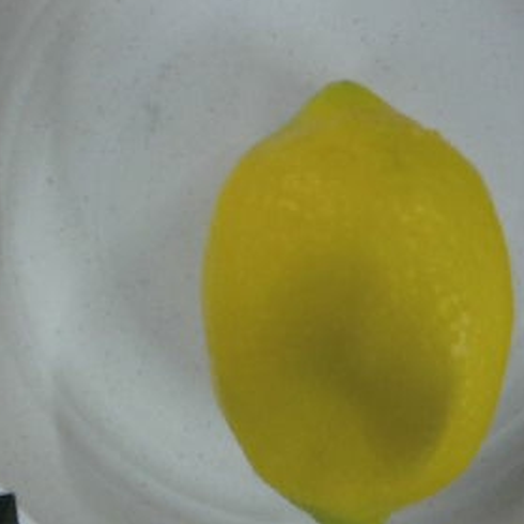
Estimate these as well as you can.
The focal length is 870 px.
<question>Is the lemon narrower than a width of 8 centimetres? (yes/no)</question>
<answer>yes</answer>
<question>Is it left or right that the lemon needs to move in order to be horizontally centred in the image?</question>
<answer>left</answer>
